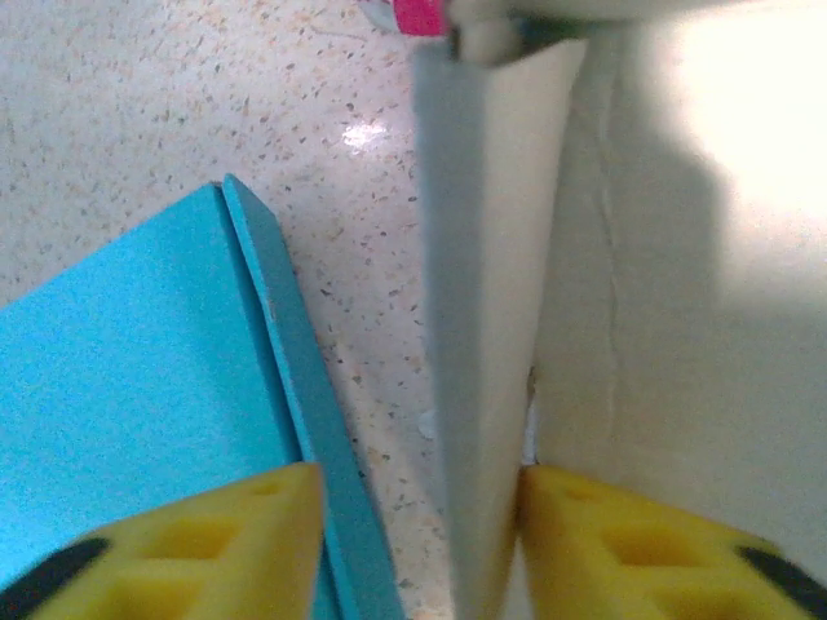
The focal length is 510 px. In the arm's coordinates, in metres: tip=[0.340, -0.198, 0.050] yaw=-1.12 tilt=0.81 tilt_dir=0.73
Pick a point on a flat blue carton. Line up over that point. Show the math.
Flat blue carton: at (129, 389)
Going straight down, the gripper lands at: (463, 485)
Offset right in the picture: about -0.085 m
Offset up in the picture: about 0.024 m
Picture right, in the arm's axes = (cos(yaw), sin(yaw)) = (cos(-1.12), sin(-1.12)) = (0.436, -0.900)
Picture up, in the arm's axes = (-sin(yaw), cos(yaw)) = (0.900, 0.436)
Move = offset right * picture right + offset up * picture up = -0.085 * (0.436, -0.900) + 0.024 * (0.900, 0.436) = (-0.015, 0.087) m
Target = tip + move = (0.340, -0.198) + (-0.015, 0.087) = (0.325, -0.111) m
Length of the move = sqrt((-0.015)^2 + 0.087^2) = 0.088 m
Lined up already (within 0.02 m)? 0.088 >= 0.02, so no
